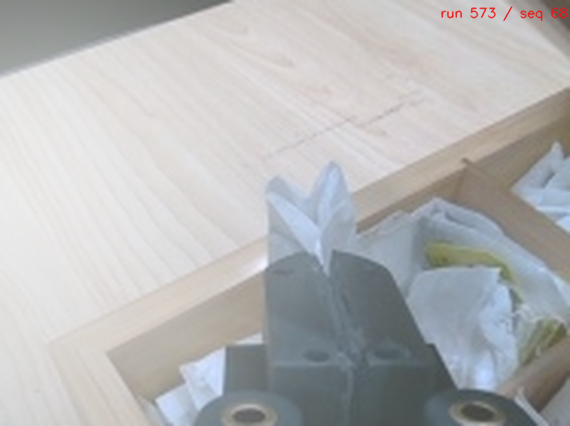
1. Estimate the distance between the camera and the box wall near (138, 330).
roughly 17.9 cm
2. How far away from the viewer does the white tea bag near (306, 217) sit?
roughly 11.5 cm
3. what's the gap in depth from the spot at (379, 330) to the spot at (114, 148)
roughly 26.9 cm
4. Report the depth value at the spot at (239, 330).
roughly 20.2 cm
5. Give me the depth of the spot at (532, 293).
roughly 20.0 cm
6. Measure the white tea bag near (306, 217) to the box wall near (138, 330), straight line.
roughly 8.3 cm
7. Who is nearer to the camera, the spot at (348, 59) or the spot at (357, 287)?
the spot at (357, 287)
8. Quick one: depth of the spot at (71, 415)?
roughly 23.9 cm
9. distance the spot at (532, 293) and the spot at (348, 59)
roughly 24.8 cm
